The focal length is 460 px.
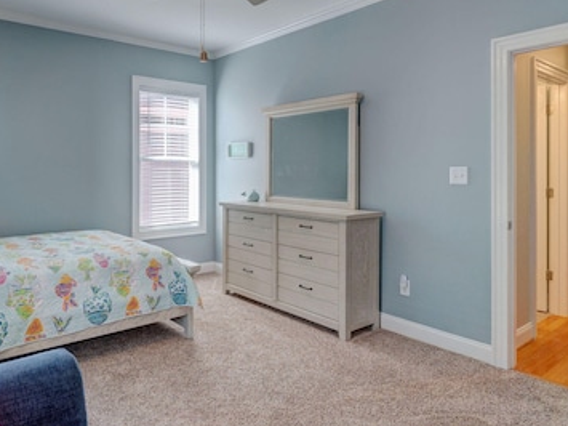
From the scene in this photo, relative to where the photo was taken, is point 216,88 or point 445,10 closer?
point 445,10

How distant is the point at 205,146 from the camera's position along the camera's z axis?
5.29 m

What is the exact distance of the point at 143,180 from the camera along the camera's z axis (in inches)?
190

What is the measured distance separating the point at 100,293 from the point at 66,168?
5.95 feet

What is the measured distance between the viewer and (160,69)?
481cm

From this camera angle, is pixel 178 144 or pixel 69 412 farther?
pixel 178 144

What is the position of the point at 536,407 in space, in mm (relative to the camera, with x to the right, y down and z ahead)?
(1290, 985, 2569)

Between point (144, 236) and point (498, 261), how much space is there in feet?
11.0

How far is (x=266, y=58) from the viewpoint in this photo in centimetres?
458

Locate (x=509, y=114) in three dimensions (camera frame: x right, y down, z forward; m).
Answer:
(1.37, -0.61, 2.88)

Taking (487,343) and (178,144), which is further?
(178,144)

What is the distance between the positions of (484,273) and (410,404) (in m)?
1.02

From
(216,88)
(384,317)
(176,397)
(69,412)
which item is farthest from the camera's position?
(216,88)

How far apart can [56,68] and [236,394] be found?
3.34 meters

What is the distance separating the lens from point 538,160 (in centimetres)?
402

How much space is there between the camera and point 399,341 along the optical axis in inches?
136

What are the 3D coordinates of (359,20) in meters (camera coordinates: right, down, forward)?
(0.60, -1.58, 3.68)

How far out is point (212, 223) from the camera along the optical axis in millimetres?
5446

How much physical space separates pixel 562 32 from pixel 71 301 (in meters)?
3.28

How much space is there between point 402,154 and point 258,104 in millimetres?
1809

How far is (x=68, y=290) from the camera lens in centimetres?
283

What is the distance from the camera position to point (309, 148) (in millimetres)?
4175

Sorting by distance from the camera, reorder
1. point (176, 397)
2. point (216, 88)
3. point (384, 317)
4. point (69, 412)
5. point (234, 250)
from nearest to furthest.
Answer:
1. point (69, 412)
2. point (176, 397)
3. point (384, 317)
4. point (234, 250)
5. point (216, 88)
